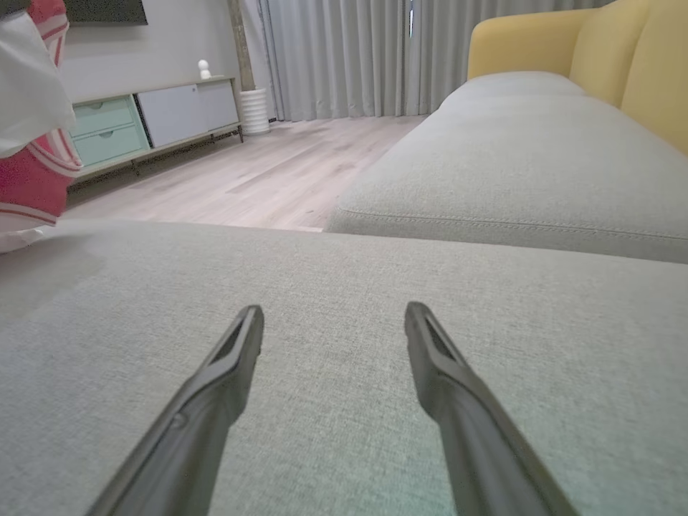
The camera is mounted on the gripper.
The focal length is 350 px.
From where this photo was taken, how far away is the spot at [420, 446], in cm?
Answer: 13.7
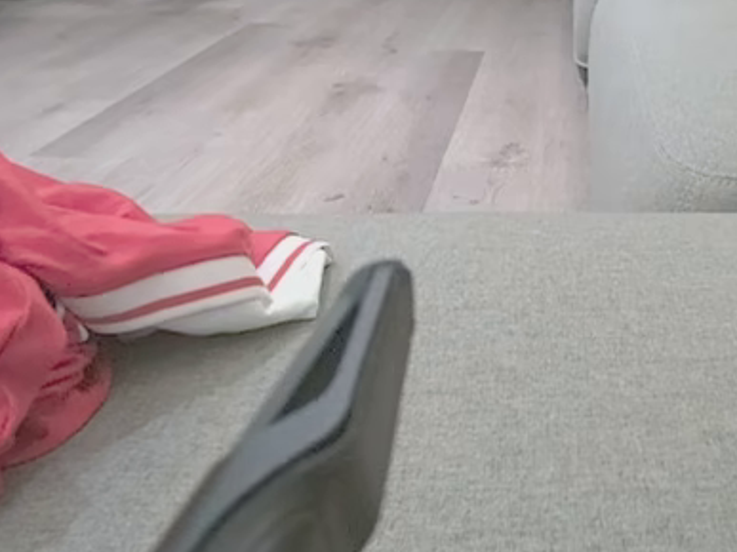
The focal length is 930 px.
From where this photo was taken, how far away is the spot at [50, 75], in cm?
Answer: 231.9
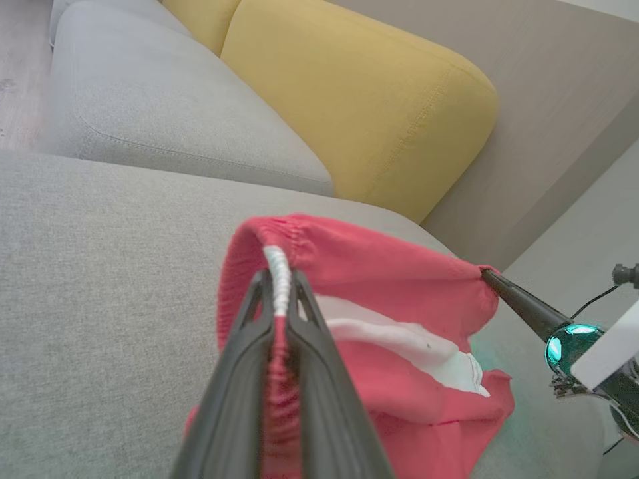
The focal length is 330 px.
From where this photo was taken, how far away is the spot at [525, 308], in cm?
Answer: 30.7
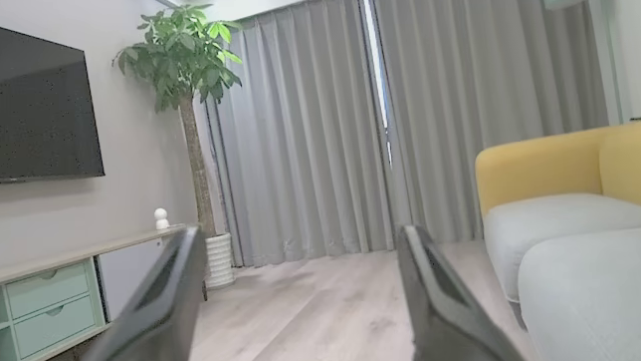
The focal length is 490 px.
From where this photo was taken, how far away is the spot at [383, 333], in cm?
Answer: 194.2
